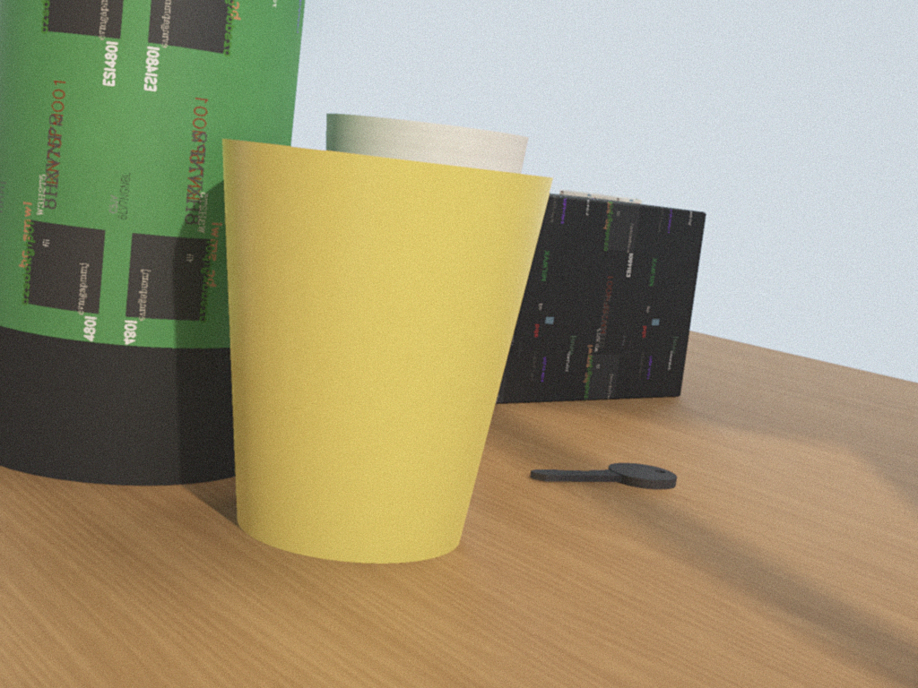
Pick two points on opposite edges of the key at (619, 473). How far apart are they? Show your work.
Real span ≈ 4.4 cm
Endpoints: (549, 469), (676, 478)
Apparent span = √((676 - 549)² + (478 - 469)²) = 127 px
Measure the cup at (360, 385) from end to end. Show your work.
Real span ≈ 10.0 cm
Endpoints: (340, 560), (387, 158)
Apparent span = √((387 - 340)² + (560 - 158)²) = 405 px
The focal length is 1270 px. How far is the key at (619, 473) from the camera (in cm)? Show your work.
Depth = focal length · real span / apparent span = 1270 · 4.4 / 127 = 44.0 cm
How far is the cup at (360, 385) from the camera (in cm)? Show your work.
Depth = focal length · real span / apparent span = 1270 · 10.0 / 405 = 31.4 cm
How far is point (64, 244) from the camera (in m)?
0.348
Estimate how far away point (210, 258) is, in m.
0.358
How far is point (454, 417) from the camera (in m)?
0.314
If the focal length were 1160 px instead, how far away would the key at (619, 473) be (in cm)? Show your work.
Depth = focal length · real span / apparent span = 1160 · 4.4 / 127 = 40.2 cm
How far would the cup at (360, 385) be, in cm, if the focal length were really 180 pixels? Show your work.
Depth = focal length · real span / apparent span = 180 · 10.0 / 405 = 4.4 cm
